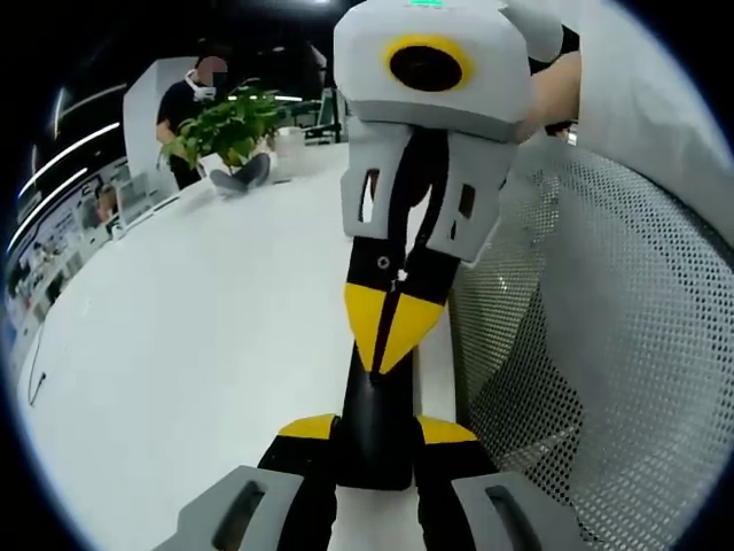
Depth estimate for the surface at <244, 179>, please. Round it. 51 cm
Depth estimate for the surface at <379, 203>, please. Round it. 10 cm
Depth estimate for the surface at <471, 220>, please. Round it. 10 cm
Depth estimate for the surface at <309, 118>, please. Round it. 435 cm
